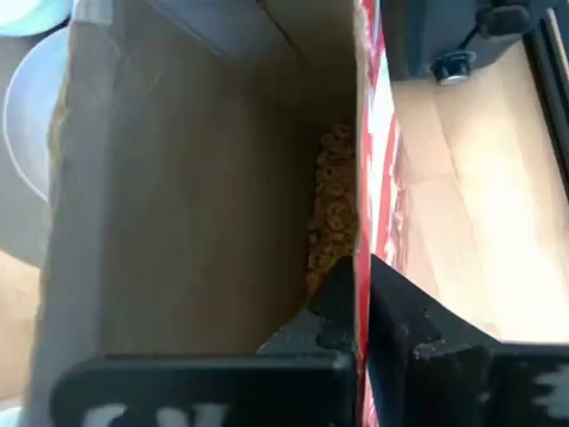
**Question:** In this picture, how far from the camera is the point at (27, 133)? No need to be exact. Tell me briefly.
**Answer:** The camera is 40cm from the point at (27, 133).

**Question:** The point at (36, 90) to the point at (534, 209), how far? No need to be exact. Tell me briefly.
**Answer:** Around 50cm, point to point.

**Question:** I'm trying to figure out if the point at (34, 272) or the point at (68, 384) is closer to the camera. Which? Tell me briefly.
**Answer:** The point at (68, 384) is closer.

**Question:** how far apart the point at (417, 220) and the point at (27, 133)
No need to be exact. Tell me briefly.
**Answer:** 39cm or so.

**Question:** Let me know the depth of the point at (534, 209). No need to be exact. Tell me briefly.
**Answer:** The camera is 36cm from the point at (534, 209).

**Question:** The point at (424, 322) vs the point at (417, 220): is the first one farther from the camera? Return a boolean.
**Answer:** false

**Question:** Work out how far the point at (36, 90) is from the camera's viewpoint. No need to be exact. Tell me briefly.
**Answer:** It's 39cm away.

**Question:** How far is the point at (68, 384) away from the point at (424, 322)? No need to be exact. Tell me briefly.
**Answer:** About 5cm apart.

